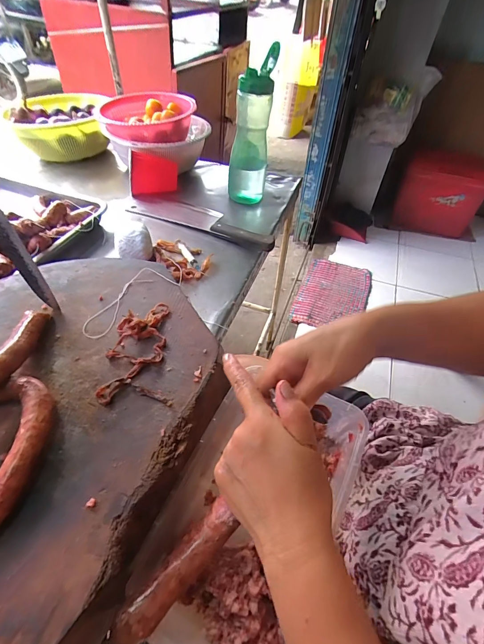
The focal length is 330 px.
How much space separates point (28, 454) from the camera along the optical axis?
0.910 ft

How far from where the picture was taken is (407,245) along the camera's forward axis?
188.8 centimetres

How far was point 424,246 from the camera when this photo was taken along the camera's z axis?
6.220 feet

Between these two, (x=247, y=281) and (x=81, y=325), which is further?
(x=247, y=281)

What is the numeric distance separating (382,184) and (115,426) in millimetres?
1954

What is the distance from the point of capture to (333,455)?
1.320 feet

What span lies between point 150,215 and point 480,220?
2.00 m

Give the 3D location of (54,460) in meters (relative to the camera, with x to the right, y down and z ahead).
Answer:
(-0.164, 0.122, 0.290)

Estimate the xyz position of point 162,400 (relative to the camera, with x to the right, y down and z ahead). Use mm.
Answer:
(-80, 79, 333)

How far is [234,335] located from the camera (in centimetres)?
145.9

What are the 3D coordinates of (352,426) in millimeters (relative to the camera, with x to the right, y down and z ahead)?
(138, 130, 412)

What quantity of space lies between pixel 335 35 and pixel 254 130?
78.9 cm

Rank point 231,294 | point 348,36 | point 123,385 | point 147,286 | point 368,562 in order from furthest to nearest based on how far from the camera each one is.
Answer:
point 348,36 > point 231,294 > point 147,286 > point 123,385 > point 368,562

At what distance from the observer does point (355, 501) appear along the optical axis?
343 mm

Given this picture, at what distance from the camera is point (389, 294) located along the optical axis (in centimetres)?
162.1

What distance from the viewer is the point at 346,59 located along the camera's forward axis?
124.7 cm

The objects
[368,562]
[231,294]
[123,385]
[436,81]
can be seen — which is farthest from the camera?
[436,81]

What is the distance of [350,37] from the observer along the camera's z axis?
1.15 metres

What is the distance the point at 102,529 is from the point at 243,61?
237.9cm

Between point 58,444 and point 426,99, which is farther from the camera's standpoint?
point 426,99

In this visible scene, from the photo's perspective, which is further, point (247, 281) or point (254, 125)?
point (254, 125)

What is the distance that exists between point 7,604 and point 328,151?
1.76 metres

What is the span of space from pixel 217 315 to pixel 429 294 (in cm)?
149.6
